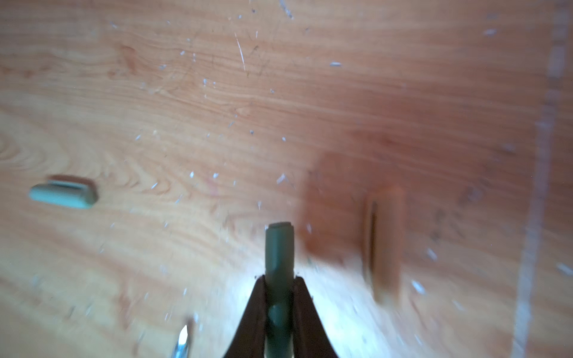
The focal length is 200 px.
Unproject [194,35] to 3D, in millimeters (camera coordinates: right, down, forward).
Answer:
(-59, -90, 140)

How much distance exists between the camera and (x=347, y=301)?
11.8 centimetres

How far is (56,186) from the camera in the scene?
0.167 m

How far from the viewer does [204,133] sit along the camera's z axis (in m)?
0.140

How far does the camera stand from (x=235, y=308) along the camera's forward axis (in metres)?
0.136

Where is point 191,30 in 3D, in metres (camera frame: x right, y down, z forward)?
(-0.062, -0.094, 0.140)

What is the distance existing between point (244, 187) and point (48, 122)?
0.194m

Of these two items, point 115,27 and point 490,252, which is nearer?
point 490,252

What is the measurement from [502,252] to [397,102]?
0.288ft

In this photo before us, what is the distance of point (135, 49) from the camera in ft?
0.501

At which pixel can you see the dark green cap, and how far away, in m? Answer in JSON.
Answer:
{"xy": [278, 248], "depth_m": 0.082}

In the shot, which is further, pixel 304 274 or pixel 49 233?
pixel 49 233

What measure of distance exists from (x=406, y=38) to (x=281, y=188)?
10.4 cm

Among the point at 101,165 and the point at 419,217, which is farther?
the point at 101,165

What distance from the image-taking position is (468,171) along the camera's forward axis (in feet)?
0.337

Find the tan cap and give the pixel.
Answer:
(384, 242)

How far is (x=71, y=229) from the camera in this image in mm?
173

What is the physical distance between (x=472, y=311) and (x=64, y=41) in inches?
13.31

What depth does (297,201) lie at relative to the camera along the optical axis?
0.408 ft
